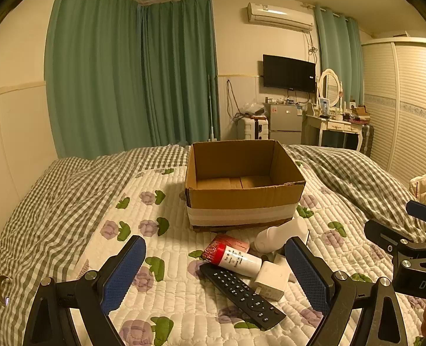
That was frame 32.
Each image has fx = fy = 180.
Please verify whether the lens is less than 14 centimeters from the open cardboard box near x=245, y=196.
No

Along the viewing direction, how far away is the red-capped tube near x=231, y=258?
24.5 centimeters

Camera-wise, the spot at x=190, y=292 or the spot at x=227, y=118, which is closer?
The spot at x=190, y=292

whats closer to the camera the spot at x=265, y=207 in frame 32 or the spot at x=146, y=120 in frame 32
The spot at x=265, y=207 in frame 32

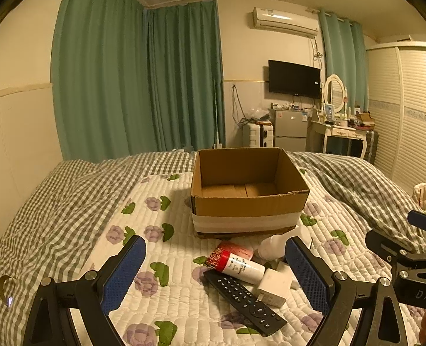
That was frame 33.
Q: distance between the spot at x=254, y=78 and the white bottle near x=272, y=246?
219.3 centimeters

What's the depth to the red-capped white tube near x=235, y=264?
24.6 centimeters

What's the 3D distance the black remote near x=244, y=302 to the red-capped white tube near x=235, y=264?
6.4 centimeters

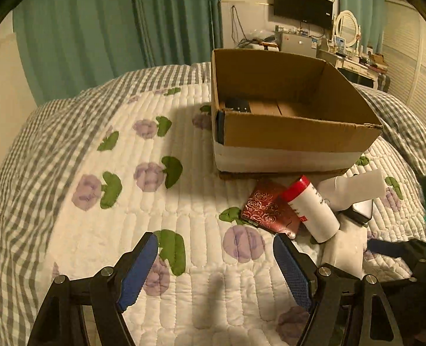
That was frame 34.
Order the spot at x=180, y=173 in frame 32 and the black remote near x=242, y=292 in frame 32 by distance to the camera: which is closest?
The black remote near x=242, y=292 in frame 32

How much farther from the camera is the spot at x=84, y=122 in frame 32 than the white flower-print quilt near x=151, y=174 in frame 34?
77.3 centimeters

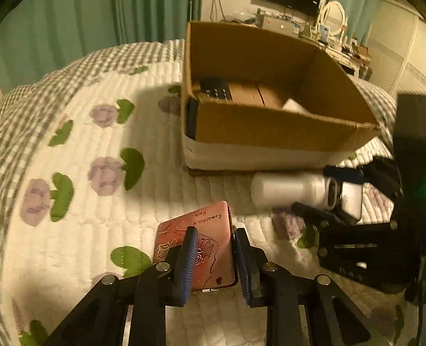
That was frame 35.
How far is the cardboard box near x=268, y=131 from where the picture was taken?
12.8 centimeters

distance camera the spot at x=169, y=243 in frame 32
31.1 centimeters

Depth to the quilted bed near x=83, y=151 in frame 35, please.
16.5 centimeters

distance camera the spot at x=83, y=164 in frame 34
18.8 centimeters

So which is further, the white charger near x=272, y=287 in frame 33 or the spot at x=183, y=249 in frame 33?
The spot at x=183, y=249 in frame 33

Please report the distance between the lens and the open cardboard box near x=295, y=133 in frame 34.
15.6 centimeters

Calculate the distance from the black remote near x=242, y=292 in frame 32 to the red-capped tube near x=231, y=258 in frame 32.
5.6 centimeters

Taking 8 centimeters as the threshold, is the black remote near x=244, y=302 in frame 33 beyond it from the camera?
Yes

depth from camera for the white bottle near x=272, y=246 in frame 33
27.6 centimeters

